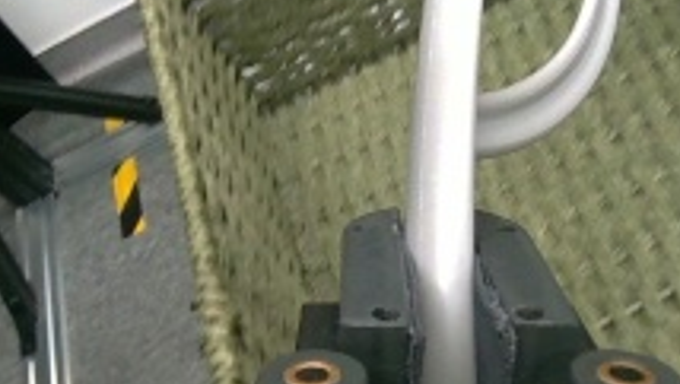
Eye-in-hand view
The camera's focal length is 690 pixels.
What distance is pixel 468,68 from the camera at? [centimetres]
It's 11.1 cm away.
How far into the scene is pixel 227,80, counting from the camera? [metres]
Its depth is about 0.319 m.
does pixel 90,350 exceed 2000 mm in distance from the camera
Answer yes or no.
No.
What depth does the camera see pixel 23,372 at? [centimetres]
114.0 cm or so.
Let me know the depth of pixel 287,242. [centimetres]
I'd say 29.1 cm.
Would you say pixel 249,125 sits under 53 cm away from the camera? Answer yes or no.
Yes.
